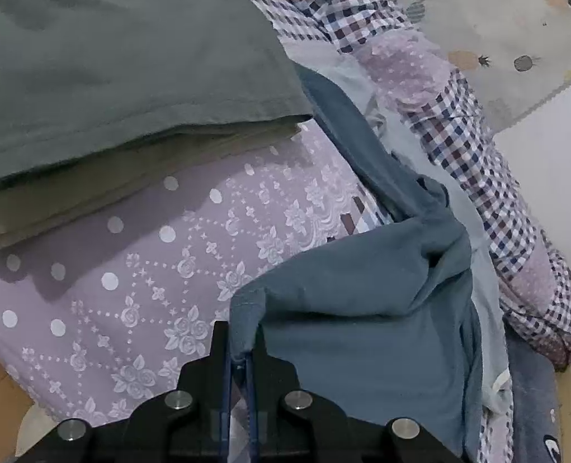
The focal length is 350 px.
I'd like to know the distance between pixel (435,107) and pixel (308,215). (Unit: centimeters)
Around 75.2 cm.
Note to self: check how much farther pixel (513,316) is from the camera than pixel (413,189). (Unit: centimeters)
Around 56.6 cm.
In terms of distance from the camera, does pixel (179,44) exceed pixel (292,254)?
No.
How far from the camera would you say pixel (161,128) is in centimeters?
Around 16.8 cm.
